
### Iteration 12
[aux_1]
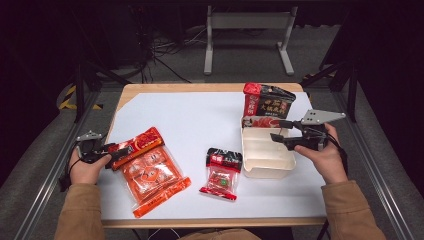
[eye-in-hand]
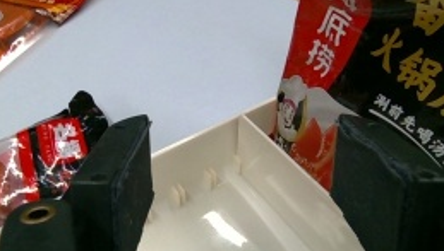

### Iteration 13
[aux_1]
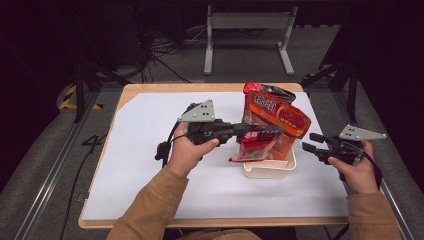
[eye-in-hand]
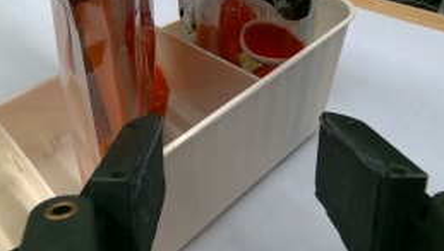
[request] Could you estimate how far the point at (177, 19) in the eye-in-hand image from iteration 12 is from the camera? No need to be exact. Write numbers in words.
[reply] Forty-three centimetres.
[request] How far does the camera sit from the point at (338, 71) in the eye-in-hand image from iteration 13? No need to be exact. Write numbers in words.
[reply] Thirty-three centimetres.
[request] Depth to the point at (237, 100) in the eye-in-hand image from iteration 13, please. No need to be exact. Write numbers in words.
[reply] Sixteen centimetres.
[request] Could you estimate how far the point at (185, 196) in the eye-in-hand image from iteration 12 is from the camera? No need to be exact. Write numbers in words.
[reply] Twenty-five centimetres.
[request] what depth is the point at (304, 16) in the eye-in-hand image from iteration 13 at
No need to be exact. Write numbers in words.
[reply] Eighteen centimetres.
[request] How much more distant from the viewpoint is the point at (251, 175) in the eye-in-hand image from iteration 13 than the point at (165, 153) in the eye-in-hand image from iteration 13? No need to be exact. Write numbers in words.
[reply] Eight centimetres.
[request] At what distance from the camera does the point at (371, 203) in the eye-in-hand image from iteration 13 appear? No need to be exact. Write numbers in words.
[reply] Eight centimetres.
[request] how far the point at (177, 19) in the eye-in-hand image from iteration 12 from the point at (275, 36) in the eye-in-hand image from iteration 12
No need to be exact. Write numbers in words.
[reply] Eleven centimetres.
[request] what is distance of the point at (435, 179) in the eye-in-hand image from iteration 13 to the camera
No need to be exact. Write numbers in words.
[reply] Twenty-four centimetres.
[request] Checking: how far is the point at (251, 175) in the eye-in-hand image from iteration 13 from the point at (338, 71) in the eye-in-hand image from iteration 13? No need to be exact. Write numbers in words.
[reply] Sixteen centimetres.
